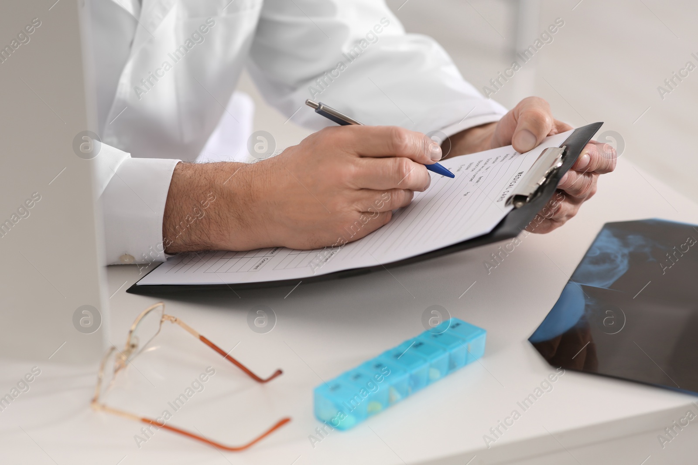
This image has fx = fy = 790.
Seen from the camera, the blue pill organizer lies at a depth of 402mm.
The camera's distance to the eyeglasses comes out to 423mm.
The blue pen sits 531mm from the camera.
Along the camera's viewing axis, the black clipboard is 413mm out.
Comparing the lined paper and point <43, 252>, the more distant object is the lined paper.
From the camera's viewpoint, the closer of point <599, 313> and point <3, 235> is point <3, 235>.
The distance between the lens and point <658, 267> is 528mm.
The blue pill organizer at <397, 374> and the eyeglasses at <137, 346> sit about 140mm from each other.
